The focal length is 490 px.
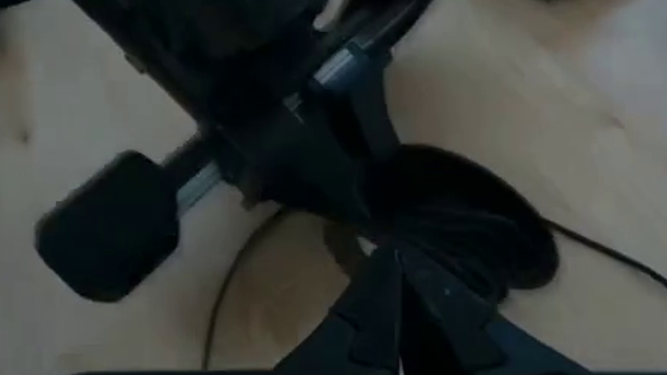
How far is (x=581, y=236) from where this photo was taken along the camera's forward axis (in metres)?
0.19

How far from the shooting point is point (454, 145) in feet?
0.72

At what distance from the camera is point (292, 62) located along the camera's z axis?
166mm

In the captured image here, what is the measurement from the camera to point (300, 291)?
199 mm

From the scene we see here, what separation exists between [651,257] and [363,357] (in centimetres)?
16.4

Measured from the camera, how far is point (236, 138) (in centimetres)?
15.8

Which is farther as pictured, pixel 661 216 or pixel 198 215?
pixel 198 215

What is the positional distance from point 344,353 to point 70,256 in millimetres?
102

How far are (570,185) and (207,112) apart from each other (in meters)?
0.15

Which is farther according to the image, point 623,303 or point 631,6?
point 631,6

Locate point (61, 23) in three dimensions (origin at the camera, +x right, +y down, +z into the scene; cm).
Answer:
(-17.8, -10.8, 32.6)

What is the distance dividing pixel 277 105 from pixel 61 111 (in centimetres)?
18.1

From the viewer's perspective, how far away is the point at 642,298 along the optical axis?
17.2 cm

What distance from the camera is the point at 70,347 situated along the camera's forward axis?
0.674 ft

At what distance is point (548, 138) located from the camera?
0.697 feet

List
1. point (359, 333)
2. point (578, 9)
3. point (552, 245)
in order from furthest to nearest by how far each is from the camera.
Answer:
point (578, 9)
point (552, 245)
point (359, 333)

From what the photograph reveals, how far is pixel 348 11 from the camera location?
0.19m

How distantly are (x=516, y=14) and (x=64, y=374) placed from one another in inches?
10.57

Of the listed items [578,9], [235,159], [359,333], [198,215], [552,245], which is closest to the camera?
[359,333]

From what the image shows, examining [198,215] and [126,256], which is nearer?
[126,256]

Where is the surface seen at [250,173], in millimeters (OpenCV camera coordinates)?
(-27, -5, 160)

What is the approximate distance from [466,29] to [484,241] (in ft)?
0.43

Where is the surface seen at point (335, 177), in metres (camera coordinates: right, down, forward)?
(0.001, -0.003, 0.170)
